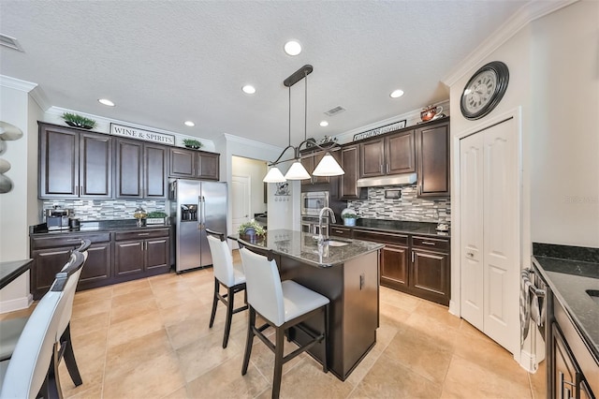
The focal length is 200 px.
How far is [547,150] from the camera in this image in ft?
5.04

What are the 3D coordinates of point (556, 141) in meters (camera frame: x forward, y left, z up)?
(1.51, -1.90, 0.43)

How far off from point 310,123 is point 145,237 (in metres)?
3.51

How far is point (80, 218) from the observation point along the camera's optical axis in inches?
133

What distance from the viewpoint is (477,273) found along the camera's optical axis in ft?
6.70

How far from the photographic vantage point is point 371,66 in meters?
2.15

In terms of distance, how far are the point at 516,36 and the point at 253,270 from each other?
111 inches

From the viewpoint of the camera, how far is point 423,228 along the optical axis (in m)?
3.14

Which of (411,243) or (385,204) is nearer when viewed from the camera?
(411,243)

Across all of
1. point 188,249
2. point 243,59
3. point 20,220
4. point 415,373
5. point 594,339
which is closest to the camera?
point 594,339

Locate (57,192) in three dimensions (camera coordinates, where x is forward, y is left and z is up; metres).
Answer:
(2.97, 3.54, 0.10)

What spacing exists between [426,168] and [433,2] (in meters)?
1.87

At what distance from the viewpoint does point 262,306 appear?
146cm

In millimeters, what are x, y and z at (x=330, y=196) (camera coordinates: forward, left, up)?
(4059, -626, 65)

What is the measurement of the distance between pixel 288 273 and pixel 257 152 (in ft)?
11.7

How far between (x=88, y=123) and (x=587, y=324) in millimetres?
5265

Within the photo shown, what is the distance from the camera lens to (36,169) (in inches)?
111

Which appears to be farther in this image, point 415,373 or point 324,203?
point 324,203

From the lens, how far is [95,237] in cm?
306

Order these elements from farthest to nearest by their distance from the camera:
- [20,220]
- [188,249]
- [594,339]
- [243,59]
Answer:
[188,249], [20,220], [243,59], [594,339]

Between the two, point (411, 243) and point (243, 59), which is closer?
point (243, 59)

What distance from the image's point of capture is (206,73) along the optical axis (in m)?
2.27

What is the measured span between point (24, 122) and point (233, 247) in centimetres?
389
